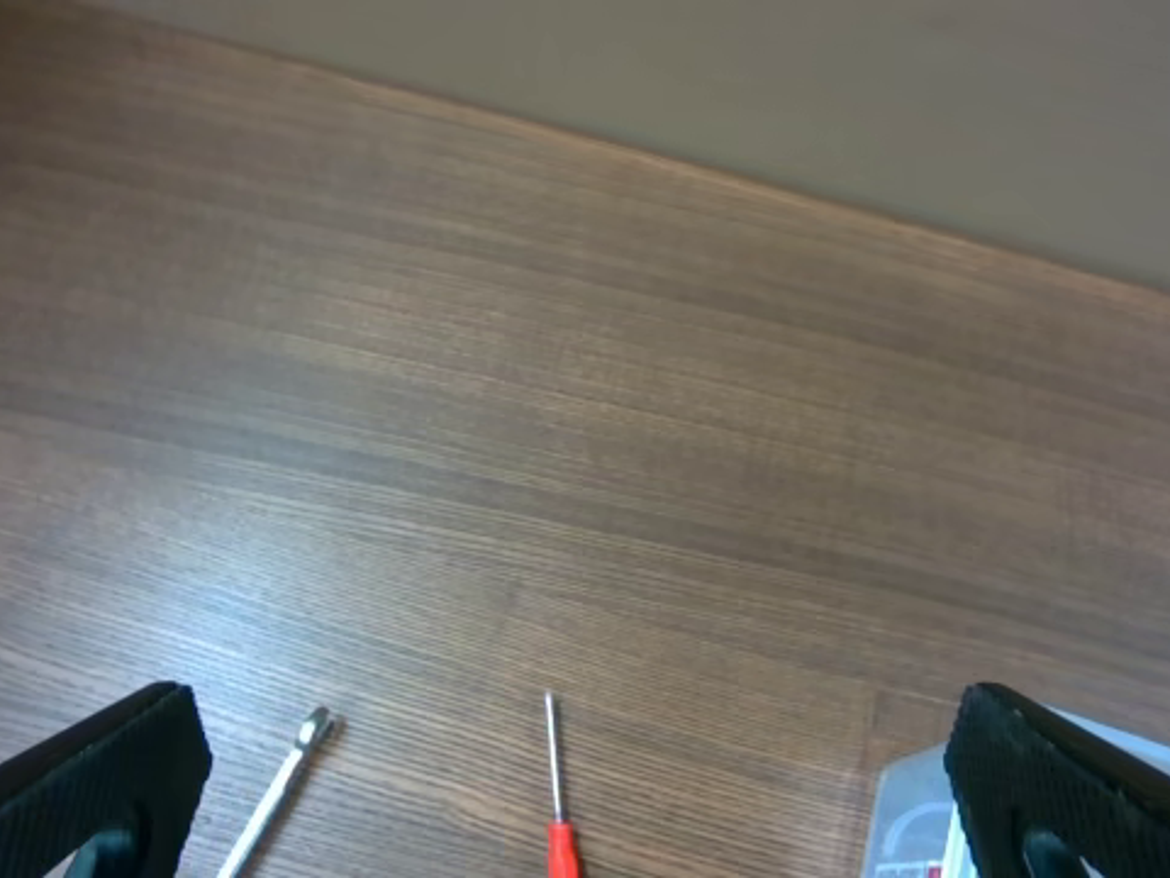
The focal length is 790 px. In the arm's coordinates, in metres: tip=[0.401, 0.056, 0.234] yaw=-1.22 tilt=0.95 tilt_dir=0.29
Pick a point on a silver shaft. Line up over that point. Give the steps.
Silver shaft: pixel (320, 723)
Where the gripper would land: (532, 818)
Offset right in the image ≈ -0.088 m
Offset up in the image ≈ 0.034 m
Image right, in the arm's axes = (cos(yaw), sin(yaw)) = (cos(-1.22), sin(-1.22)) = (0.344, -0.939)
Image up, in the arm's axes = (-sin(yaw), cos(yaw)) = (0.939, 0.344)
Move = offset right × image right + offset up × image up = -0.088 × (0.344, -0.939) + 0.034 × (0.939, 0.344) = (0.002, 0.094) m
New position = tip + move = (0.401, 0.056) + (0.002, 0.094) = (0.403, 0.150) m
Distance to move = √(0.002² + 0.094²) = 0.094 m
Lined up before moving (within 0.02 m)? 0.094 ≥ 0.02, so no
